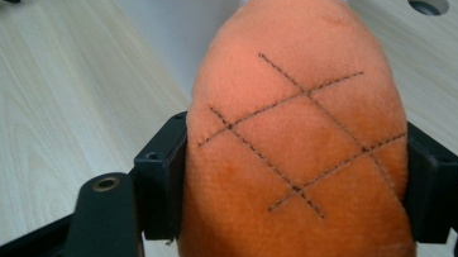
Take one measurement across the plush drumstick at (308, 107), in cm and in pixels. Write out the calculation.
Actual span: about 5.9 cm
Endpoints: (190, 107), (401, 107)
Span in the image = 401 - 190 = 211 px
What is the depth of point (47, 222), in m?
0.22
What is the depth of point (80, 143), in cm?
25.1
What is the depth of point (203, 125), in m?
0.07
